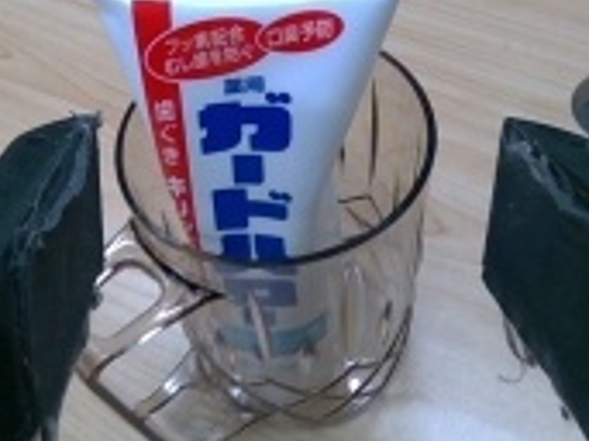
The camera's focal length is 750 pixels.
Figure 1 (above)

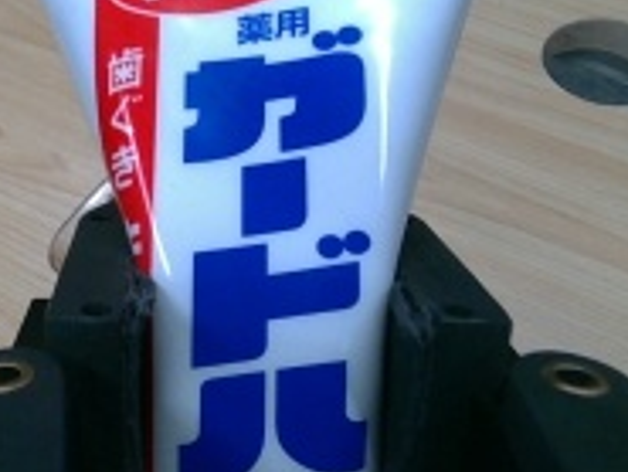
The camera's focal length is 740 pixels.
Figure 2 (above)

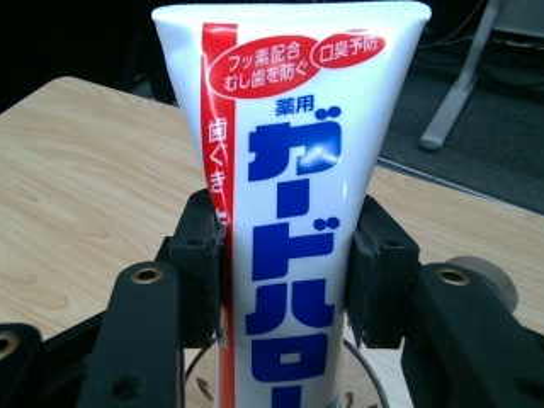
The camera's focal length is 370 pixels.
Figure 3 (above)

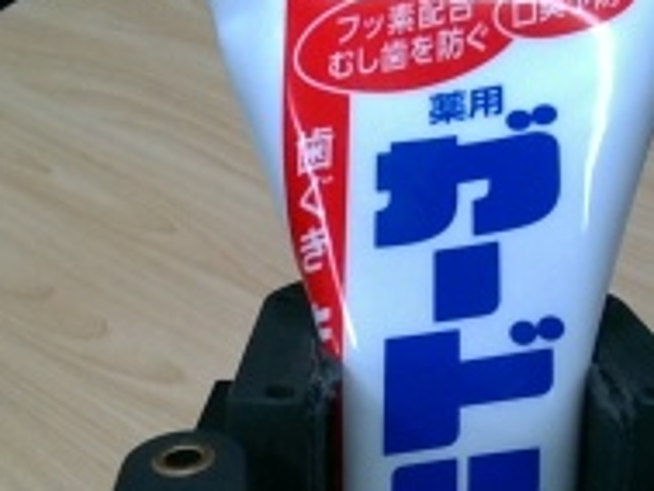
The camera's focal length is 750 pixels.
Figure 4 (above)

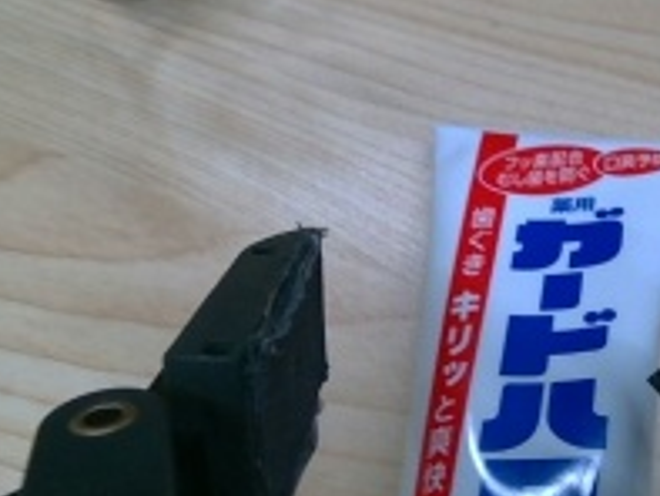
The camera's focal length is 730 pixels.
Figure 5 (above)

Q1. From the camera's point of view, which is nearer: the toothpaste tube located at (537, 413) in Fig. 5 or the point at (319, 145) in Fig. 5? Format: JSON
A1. {"value": "toothpaste tube located at (537, 413) in Fig. 5"}

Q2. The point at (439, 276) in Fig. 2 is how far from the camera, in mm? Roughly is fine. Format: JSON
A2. {"value_mm": 86}

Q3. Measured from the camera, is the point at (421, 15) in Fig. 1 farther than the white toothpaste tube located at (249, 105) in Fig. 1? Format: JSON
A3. {"value": true}

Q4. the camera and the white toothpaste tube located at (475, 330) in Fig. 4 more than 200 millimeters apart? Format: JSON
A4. {"value": false}

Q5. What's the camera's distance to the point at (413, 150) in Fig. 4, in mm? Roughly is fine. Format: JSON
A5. {"value_mm": 78}

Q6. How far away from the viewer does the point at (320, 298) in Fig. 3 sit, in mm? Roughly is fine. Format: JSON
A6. {"value_mm": 86}

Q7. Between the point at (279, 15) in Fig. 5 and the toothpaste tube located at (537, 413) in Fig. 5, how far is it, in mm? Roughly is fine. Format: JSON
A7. {"value_mm": 124}

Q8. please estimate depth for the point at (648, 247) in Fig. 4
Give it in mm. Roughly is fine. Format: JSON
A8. {"value_mm": 324}

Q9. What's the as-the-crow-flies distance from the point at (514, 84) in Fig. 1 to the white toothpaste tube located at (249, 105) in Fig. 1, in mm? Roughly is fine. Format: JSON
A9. {"value_mm": 205}

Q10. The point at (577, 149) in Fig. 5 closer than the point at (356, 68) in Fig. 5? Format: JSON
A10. {"value": true}

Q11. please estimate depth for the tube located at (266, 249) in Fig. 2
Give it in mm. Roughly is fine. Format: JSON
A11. {"value_mm": 82}

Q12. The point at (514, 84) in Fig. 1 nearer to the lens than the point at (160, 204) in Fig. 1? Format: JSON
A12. {"value": false}

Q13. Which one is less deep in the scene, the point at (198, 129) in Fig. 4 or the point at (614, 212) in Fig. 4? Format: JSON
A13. {"value": "point at (614, 212) in Fig. 4"}

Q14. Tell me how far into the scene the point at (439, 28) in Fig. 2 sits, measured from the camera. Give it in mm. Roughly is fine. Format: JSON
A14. {"value_mm": 80}

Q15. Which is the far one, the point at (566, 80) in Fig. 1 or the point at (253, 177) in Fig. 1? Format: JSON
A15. {"value": "point at (566, 80) in Fig. 1"}

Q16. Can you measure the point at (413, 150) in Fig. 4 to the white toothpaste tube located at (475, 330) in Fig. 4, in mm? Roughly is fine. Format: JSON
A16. {"value_mm": 20}

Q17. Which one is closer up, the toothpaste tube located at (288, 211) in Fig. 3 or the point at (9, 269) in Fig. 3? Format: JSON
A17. {"value": "toothpaste tube located at (288, 211) in Fig. 3"}

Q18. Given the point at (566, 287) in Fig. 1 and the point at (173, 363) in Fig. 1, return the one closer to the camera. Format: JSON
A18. {"value": "point at (566, 287) in Fig. 1"}

